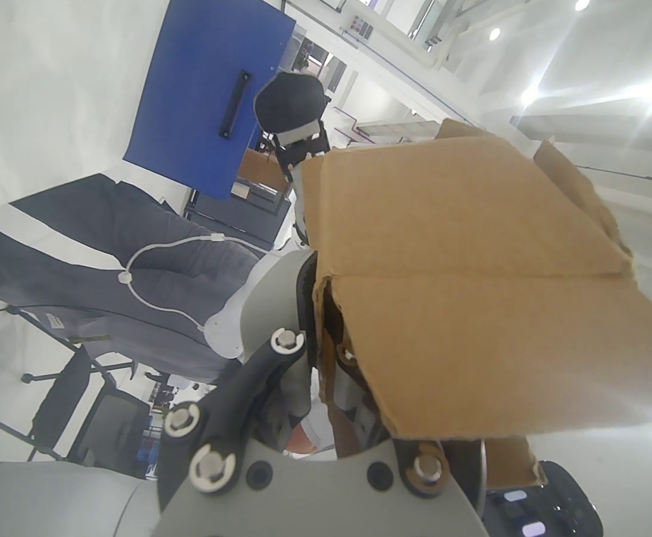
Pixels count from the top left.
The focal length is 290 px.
Comparing how far the spot at pixel (511,117) and the spot at pixel (188,49) are from the camera, the nearer is the spot at pixel (188,49).
The distance between the lens and the spot at pixel (458,391) is 0.07 metres.
Comparing the spot at pixel (534,114) and the spot at pixel (77,256), the smaller distance from the camera belongs to the spot at pixel (77,256).
Of the spot at pixel (362,30) and the spot at pixel (624,185), the one in front from the camera's view is the spot at pixel (624,185).
A straight line from the spot at pixel (458,391) to the spot at pixel (188,49) would be 0.71 metres long.
